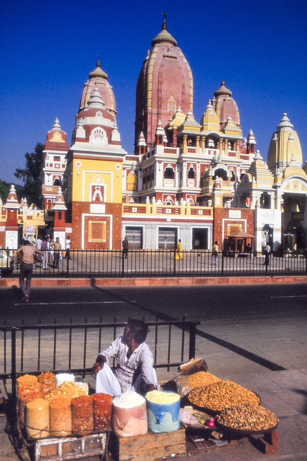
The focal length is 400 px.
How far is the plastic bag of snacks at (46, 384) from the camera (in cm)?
403.9
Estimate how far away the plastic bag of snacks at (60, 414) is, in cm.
348.0
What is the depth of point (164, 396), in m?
3.67
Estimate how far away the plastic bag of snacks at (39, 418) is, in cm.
343.2
